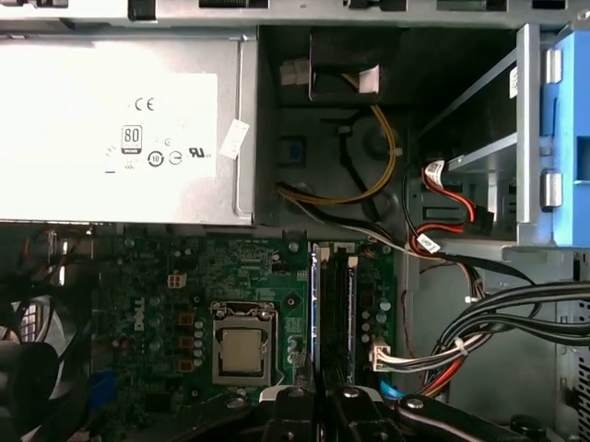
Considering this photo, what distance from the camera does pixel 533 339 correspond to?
304 mm

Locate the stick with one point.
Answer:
(313,308)

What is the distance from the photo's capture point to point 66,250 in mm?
257

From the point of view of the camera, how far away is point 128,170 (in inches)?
5.90

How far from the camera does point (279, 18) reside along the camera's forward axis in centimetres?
14.0

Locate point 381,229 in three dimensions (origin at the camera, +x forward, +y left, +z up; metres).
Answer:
(0.282, -0.067, -0.003)

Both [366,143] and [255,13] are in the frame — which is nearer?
[255,13]

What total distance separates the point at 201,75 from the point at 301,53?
0.213 feet

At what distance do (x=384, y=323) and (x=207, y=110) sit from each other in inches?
8.30

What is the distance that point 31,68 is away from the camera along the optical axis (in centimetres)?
15.1

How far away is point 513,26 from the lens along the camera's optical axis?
5.52 inches

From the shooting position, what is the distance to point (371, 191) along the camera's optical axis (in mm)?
255

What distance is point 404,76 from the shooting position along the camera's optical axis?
214mm

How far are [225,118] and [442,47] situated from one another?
0.339ft

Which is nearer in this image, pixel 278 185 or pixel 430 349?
pixel 278 185

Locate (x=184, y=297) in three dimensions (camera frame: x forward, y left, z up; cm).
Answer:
(29.0, 8.7, -5.7)

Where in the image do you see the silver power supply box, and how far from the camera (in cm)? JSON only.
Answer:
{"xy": [120, 119], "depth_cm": 15.0}

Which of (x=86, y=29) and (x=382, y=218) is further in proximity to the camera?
(x=382, y=218)

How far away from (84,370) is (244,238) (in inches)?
5.59
